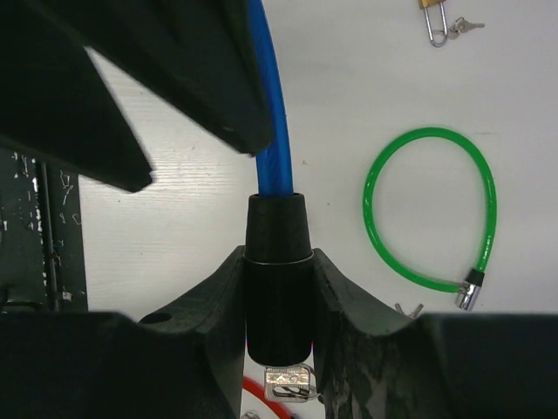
what depth is the spot at pixel (365, 271) at
Report lengths in centimetres. Just the number.
46.2

Can you tell how far the spot at pixel (116, 153) is from the camera? Report lengths in centimetres. Just the number.
12.3

Say the depth of the spot at pixel (195, 216). Report lengths in centimetres. Just the number.
42.0

